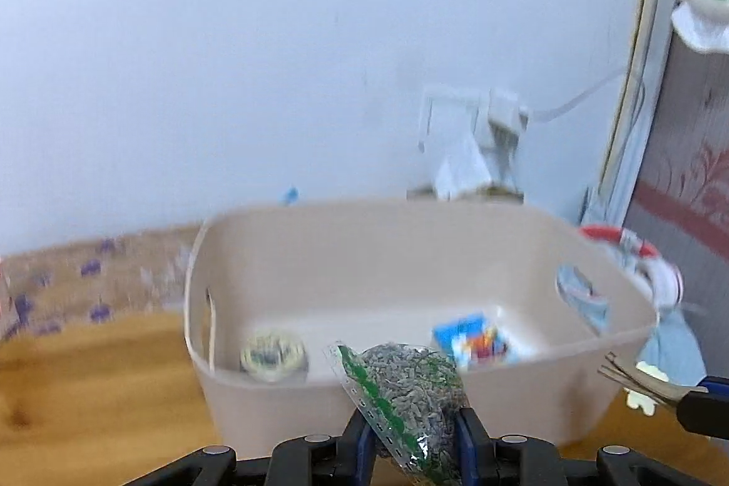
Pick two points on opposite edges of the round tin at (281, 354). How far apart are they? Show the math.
Physical size ≈ 5.3 cm
Edge pixels: (241, 363), (305, 350)
Size in the image = sqrt((305 - 241)^2 + (363 - 350)^2) = 65 px
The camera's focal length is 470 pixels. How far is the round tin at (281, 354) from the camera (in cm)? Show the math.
Depth = focal length * physical size / size in the image = 470 * 5.3 / 65 = 38.3 cm
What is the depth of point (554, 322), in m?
0.419
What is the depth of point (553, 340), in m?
0.420
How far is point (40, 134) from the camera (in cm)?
41.7
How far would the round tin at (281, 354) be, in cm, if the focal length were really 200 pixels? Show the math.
Depth = focal length * physical size / size in the image = 200 * 5.3 / 65 = 16.3 cm
